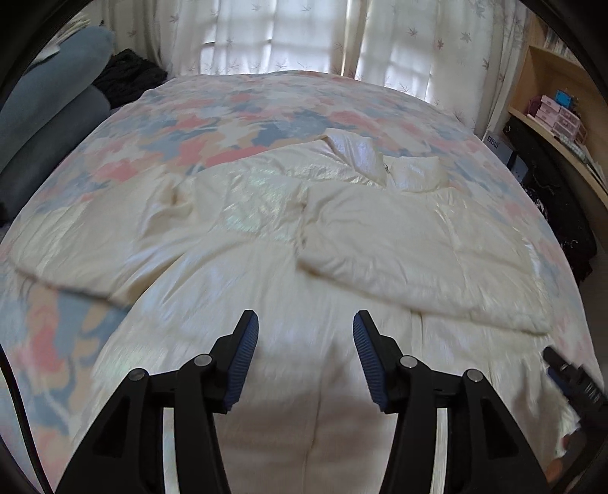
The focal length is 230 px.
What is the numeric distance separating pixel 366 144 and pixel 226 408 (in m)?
0.354

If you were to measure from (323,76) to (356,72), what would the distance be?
247 millimetres

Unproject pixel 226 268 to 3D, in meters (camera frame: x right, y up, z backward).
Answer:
(-0.069, -0.009, -0.205)

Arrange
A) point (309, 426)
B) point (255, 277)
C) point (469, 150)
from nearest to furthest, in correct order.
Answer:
point (309, 426) → point (255, 277) → point (469, 150)

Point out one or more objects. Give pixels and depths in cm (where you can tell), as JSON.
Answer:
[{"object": "cream puffer jacket", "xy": [342, 243], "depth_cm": 23.0}, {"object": "curtains", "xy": [274, 34]}, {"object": "bed", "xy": [227, 113], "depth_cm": 48.7}]

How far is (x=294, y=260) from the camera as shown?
228mm

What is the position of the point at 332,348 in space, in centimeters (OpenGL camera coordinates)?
(2.2, -6.8, -16.7)

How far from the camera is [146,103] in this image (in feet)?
1.807

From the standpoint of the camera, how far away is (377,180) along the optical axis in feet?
1.031

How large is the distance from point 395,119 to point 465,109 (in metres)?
0.671

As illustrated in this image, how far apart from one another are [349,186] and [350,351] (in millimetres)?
203

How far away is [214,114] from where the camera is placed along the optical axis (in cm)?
48.5

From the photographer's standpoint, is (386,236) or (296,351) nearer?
(296,351)

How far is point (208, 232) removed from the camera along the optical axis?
23.0 cm

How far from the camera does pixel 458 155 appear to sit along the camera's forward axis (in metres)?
0.505

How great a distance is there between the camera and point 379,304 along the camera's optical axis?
8.15 inches

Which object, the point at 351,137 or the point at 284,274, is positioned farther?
the point at 351,137

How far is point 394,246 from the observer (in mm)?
234
